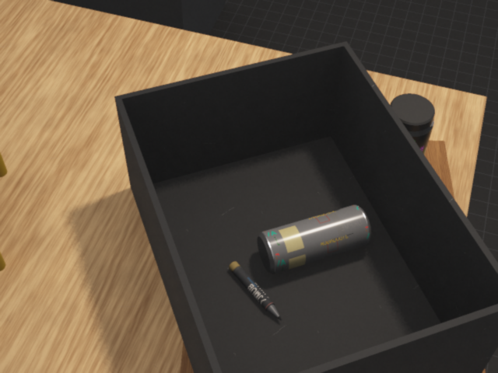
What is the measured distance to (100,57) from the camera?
116.0 centimetres

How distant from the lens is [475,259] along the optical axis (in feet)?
2.470

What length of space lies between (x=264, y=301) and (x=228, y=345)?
67mm

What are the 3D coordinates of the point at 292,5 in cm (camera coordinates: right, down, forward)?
(14.4, -59.2, 241.3)

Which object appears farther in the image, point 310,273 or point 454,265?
point 310,273

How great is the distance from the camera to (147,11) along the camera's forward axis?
6.720ft

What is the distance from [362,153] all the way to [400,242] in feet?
0.413

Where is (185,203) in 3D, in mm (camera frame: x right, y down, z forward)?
(-84, 23, 976)

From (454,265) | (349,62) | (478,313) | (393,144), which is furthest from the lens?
(349,62)

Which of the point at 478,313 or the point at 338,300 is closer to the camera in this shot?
the point at 478,313

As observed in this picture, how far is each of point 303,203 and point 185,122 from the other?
191mm

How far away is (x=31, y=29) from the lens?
3.939ft

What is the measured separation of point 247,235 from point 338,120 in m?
0.209

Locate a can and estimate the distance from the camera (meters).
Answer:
(313, 238), 0.884 meters

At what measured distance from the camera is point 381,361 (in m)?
0.683

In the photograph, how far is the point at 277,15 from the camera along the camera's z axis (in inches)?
93.76

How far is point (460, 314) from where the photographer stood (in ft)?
2.680

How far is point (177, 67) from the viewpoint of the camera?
1.148 metres
